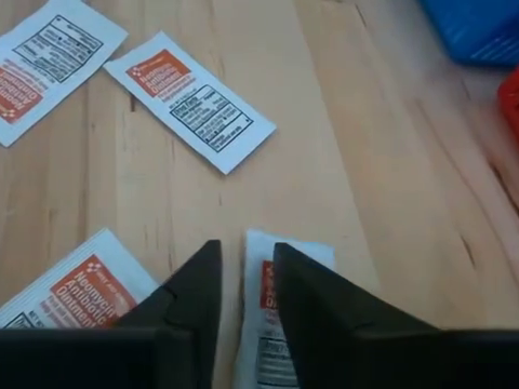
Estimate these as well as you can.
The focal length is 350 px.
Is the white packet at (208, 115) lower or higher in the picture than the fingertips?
In the picture, the white packet at (208, 115) appears higher than the fingertips.
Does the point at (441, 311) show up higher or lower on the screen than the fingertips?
In the image, the point at (441, 311) appears lower than the fingertips.
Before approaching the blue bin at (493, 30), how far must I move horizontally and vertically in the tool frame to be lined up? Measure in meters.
To center the blue bin at (493, 30) on the tool axis, the gripper moves 0.120 m to the right and 0.070 m up.
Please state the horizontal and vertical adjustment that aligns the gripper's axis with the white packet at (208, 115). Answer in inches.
You'd move 0.5 in to the left and 1.4 in up.
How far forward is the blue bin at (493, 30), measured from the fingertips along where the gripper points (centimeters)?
Around 8.5 cm forward.
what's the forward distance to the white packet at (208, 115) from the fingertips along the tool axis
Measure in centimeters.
Still 4.1 cm.
